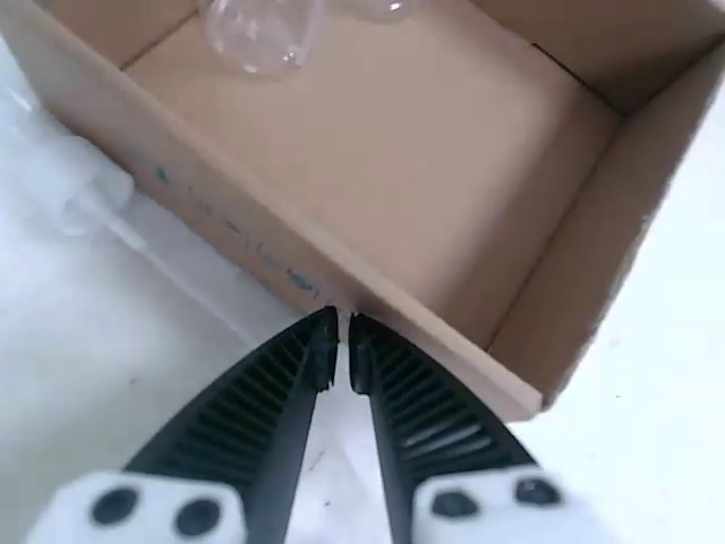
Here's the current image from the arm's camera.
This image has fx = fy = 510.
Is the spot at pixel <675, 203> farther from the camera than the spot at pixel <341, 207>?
Yes

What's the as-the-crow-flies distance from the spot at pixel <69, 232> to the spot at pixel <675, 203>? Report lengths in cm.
23 centimetres

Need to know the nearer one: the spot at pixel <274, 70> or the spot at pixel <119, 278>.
The spot at pixel <119, 278>

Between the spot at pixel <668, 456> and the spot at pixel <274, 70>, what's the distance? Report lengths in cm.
20 centimetres

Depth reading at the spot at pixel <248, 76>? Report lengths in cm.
19 centimetres

